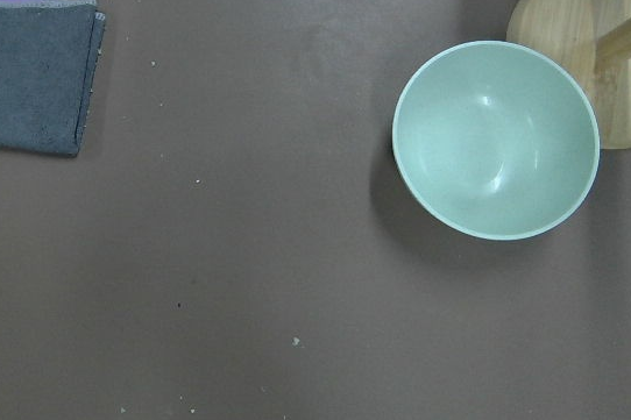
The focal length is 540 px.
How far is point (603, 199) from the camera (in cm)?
40.0
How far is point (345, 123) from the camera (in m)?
0.42
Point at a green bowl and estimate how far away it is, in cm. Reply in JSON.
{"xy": [497, 135], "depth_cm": 39.8}
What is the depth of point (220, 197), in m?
0.41
